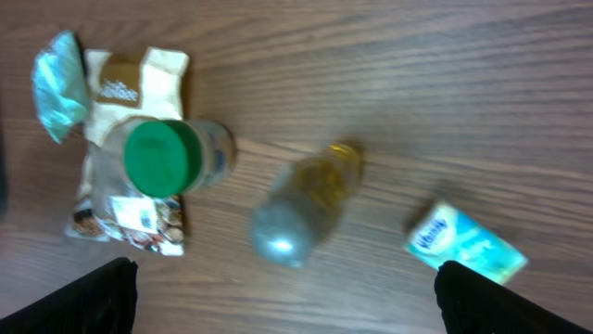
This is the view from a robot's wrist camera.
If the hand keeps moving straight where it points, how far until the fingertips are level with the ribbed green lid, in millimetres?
155
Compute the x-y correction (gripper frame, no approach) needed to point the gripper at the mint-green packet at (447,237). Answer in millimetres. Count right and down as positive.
(123, 81)
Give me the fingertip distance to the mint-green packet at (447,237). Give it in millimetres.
192
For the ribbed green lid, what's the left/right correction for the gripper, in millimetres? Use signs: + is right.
-107
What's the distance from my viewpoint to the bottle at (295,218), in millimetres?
132
